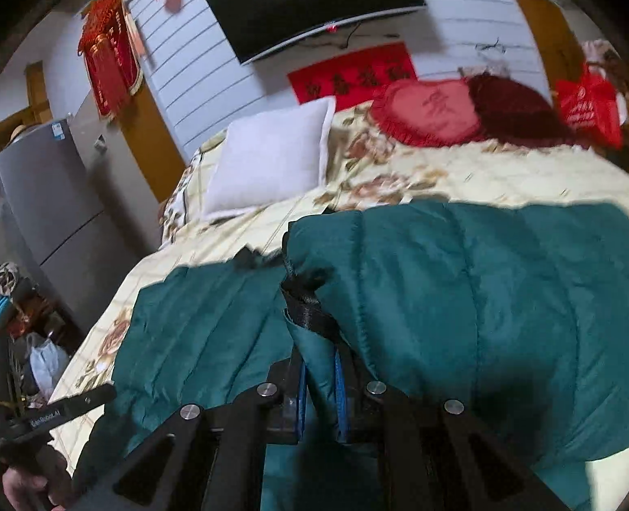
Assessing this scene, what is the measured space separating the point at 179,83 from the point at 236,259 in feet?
3.720

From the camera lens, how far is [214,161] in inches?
33.33

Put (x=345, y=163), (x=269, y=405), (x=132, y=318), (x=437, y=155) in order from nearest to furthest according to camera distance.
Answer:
(x=269, y=405) < (x=132, y=318) < (x=437, y=155) < (x=345, y=163)

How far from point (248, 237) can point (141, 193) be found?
4.128ft

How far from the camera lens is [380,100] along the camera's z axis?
31.08 inches

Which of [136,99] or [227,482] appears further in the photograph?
[136,99]

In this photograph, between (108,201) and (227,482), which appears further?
(108,201)

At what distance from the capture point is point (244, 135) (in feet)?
2.385

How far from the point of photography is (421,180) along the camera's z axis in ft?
1.385

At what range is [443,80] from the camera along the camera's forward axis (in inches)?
27.09

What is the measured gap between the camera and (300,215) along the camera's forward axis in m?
0.484

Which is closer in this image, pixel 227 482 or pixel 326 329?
pixel 227 482

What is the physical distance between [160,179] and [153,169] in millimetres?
75

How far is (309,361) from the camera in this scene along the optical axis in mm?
87

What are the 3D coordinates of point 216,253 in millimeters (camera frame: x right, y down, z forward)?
(-204, -7, 499)

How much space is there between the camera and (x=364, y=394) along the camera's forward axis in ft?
0.217

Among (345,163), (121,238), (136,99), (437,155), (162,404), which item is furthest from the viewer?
(121,238)

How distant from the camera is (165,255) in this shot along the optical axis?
0.661 meters

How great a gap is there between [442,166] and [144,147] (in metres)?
1.408

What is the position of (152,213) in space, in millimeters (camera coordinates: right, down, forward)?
(-1013, -288, 1330)

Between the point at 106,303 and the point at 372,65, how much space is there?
1.680 meters

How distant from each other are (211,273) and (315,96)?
0.873m

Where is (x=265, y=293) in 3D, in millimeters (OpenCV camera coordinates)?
(-46, 35, 230)
